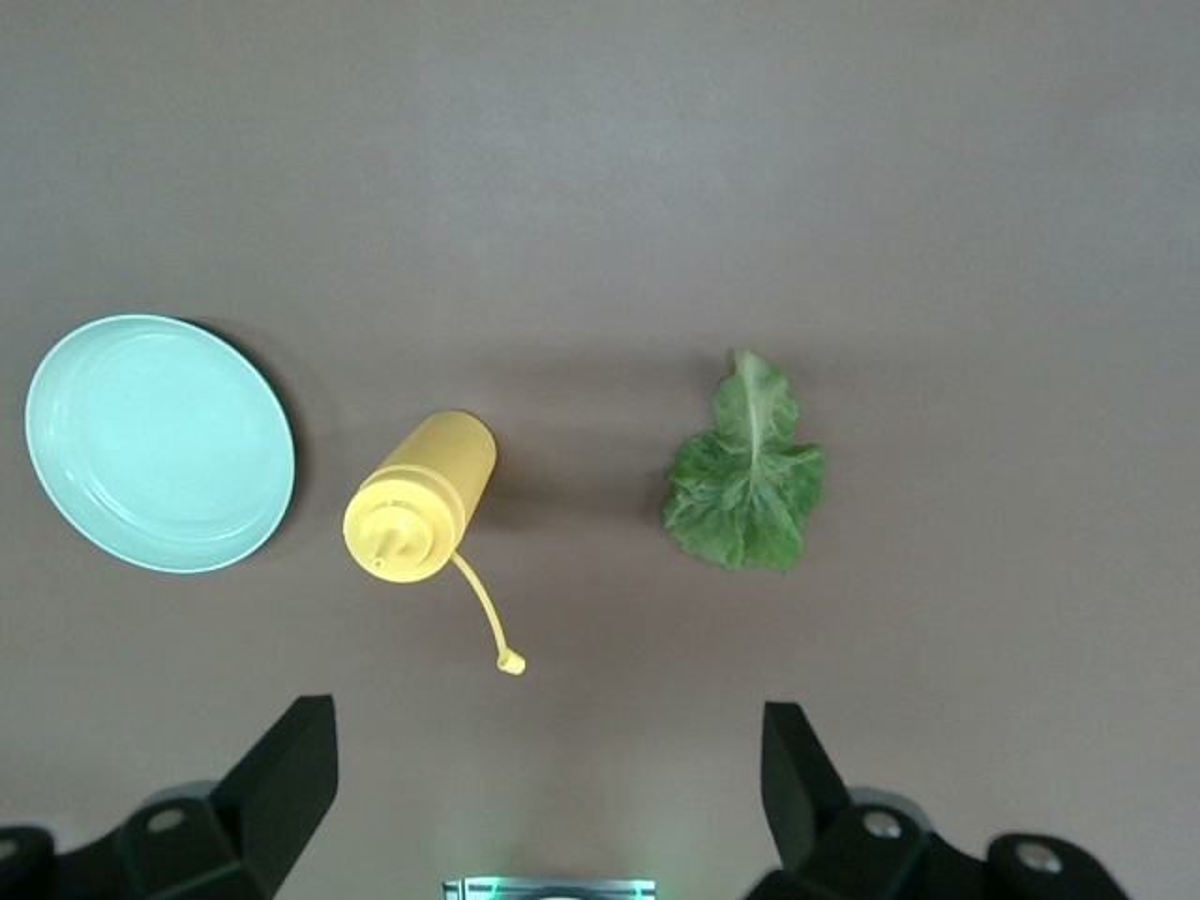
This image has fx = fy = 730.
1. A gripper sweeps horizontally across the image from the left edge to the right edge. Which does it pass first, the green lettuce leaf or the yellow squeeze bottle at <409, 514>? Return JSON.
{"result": "the yellow squeeze bottle"}
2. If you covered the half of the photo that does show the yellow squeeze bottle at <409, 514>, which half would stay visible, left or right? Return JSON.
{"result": "right"}
